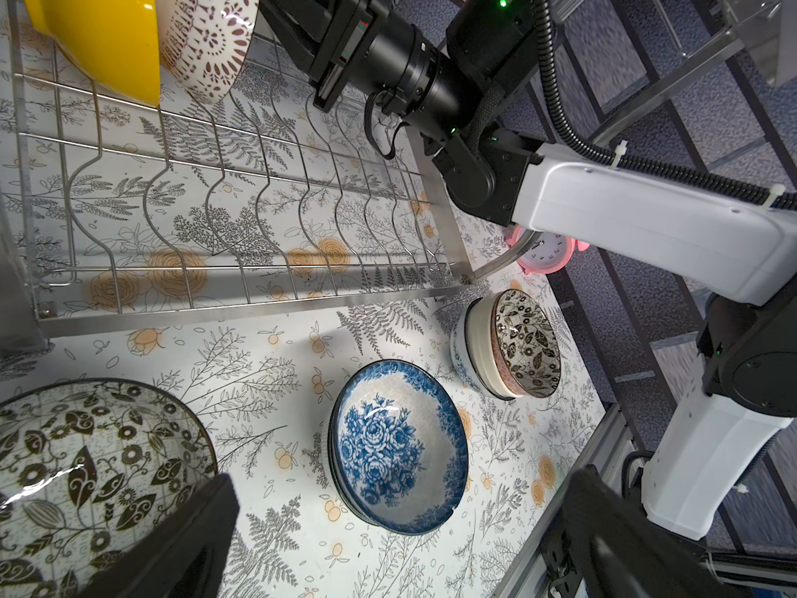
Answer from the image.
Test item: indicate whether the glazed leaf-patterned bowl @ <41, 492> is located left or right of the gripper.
Left
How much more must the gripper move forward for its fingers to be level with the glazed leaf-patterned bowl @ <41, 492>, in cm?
Roughly 5.5 centimeters
